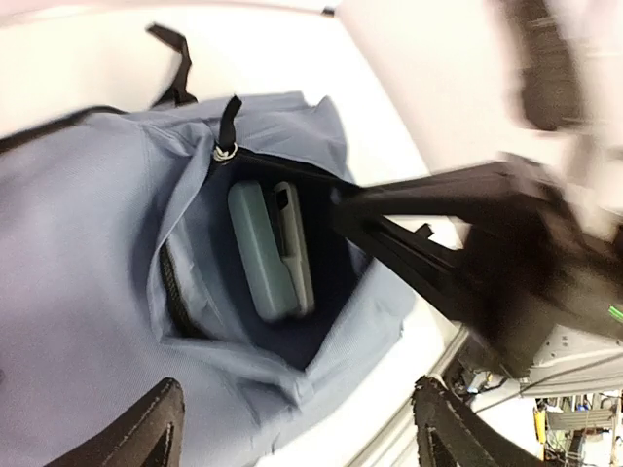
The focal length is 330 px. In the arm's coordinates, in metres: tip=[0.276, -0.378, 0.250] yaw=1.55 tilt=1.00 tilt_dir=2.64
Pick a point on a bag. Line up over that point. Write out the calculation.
Bag: pixel (124, 291)
Where the gripper would land: (189, 372)
Error right in the image ~ -0.044 m
Error up in the image ~ 0.048 m
Image right, in the arm's axes = (cos(yaw), sin(yaw)) = (cos(1.55), sin(1.55)) = (0.021, 1.000)
Image up, in the arm's axes = (-sin(yaw), cos(yaw)) = (-1.000, 0.021)
Move = error right * image right + error up * image up = -0.044 * (0.021, 1.000) + 0.048 * (-1.000, 0.021) = (-0.049, -0.043) m
Target = tip + move = (0.276, -0.378) + (-0.049, -0.043) = (0.227, -0.421) m
Length of the move = sqrt((-0.049)**2 + (-0.043)**2) = 0.065 m
Lined up before moving (within 0.02 m)? 0.065 >= 0.02, so no
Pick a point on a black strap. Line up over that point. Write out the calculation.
Black strap: pixel (176, 94)
Where the gripper would land: (189, 372)
Error right in the image ~ -0.028 m
Error up in the image ~ 0.301 m
Image right, in the arm's axes = (cos(yaw), sin(yaw)) = (cos(1.55), sin(1.55)) = (0.021, 1.000)
Image up, in the arm's axes = (-sin(yaw), cos(yaw)) = (-1.000, 0.021)
Move = error right * image right + error up * image up = -0.028 * (0.021, 1.000) + 0.301 * (-1.000, 0.021) = (-0.302, -0.022) m
Target = tip + move = (0.276, -0.378) + (-0.302, -0.022) = (-0.026, -0.400) m
Length of the move = sqrt((-0.302)**2 + (-0.022)**2) = 0.303 m
Lined up before moving (within 0.02 m)? 0.303 >= 0.02, so no
